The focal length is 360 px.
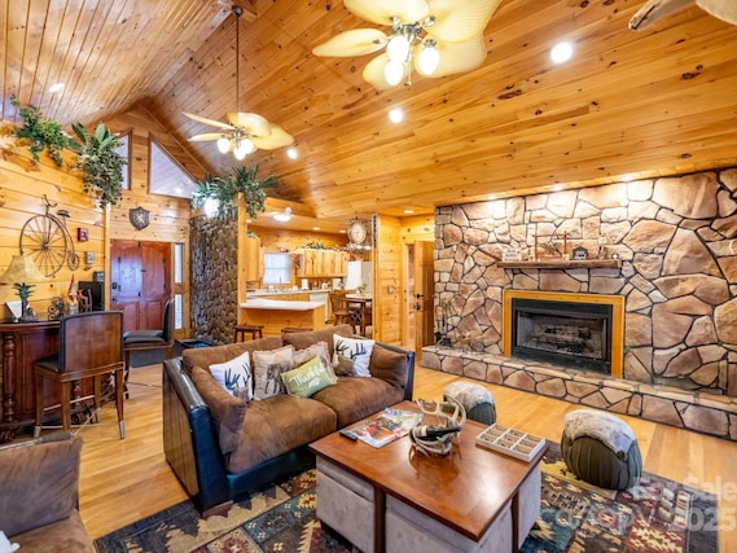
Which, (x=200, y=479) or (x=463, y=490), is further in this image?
(x=200, y=479)

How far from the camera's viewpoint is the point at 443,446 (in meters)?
2.05

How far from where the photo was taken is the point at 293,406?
8.84 ft

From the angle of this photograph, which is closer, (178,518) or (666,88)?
(178,518)

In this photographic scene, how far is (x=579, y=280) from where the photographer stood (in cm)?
464

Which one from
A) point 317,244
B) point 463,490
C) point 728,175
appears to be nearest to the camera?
point 463,490

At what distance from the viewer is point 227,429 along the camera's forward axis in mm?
2130

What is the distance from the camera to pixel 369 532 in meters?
1.83

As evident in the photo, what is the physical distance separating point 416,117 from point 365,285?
598 centimetres

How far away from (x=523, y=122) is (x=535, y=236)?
71.6 inches

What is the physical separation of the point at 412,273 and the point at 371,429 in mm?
5067

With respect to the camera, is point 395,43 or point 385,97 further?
point 385,97

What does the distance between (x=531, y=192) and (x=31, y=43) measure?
526 cm

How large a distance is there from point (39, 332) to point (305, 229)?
642cm

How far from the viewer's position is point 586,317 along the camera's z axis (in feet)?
15.2

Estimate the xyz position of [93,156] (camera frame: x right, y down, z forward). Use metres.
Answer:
(-2.97, -1.30, 3.79)

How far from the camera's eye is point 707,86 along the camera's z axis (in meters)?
2.79

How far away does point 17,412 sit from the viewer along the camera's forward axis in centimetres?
305

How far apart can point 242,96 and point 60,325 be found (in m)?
3.55

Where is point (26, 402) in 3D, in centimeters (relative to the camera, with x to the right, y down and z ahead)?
(-306, 112, 311)

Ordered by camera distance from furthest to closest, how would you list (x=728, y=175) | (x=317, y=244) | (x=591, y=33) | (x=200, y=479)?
1. (x=317, y=244)
2. (x=728, y=175)
3. (x=591, y=33)
4. (x=200, y=479)

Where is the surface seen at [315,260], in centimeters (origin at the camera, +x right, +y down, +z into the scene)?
(-134, -39, 898)

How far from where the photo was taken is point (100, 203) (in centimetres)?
408
